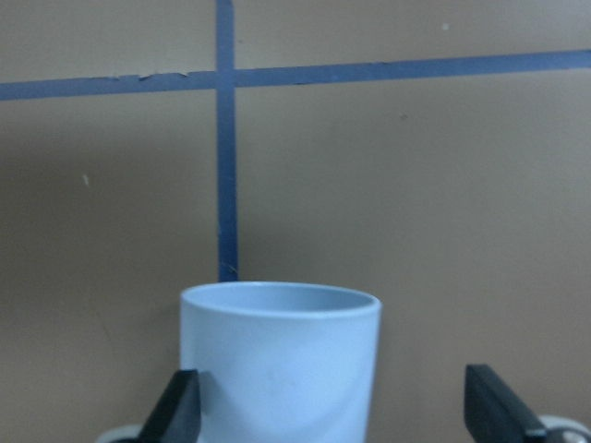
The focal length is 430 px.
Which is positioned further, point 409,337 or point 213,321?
point 409,337

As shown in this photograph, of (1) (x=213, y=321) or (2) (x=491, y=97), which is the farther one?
(2) (x=491, y=97)

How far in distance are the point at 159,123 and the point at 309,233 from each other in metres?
0.10

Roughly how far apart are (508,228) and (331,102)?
109mm

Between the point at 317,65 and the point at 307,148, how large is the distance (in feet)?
0.15

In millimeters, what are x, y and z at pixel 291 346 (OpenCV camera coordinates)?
(-2, 40, 140)

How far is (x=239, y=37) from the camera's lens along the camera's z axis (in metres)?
0.23

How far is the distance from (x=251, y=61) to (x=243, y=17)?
0.084 feet

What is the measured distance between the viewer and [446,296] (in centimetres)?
21.1

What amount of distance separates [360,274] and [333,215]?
32 mm

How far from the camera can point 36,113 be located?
0.23m

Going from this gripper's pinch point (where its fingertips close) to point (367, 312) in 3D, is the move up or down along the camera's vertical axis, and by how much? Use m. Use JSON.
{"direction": "up", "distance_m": 0.022}

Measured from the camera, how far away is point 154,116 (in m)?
0.23

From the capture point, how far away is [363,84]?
0.22 metres

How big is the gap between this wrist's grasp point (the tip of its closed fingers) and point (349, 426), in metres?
0.02

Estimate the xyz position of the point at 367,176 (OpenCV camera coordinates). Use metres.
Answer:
(0.036, -0.024, 0.218)

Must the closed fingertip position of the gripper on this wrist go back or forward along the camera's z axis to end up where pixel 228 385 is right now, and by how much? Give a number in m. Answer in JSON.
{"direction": "back", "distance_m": 0.018}

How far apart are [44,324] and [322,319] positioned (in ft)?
0.50

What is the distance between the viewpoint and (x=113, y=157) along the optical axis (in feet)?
0.73

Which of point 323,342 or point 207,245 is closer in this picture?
point 323,342

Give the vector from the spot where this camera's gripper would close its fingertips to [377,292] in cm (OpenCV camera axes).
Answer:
(2.8, -2.4, 5.1)

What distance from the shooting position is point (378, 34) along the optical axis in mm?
226

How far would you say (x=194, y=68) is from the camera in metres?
0.23

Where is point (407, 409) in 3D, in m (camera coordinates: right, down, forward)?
(0.053, 0.090, 0.206)

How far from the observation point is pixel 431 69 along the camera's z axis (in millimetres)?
223
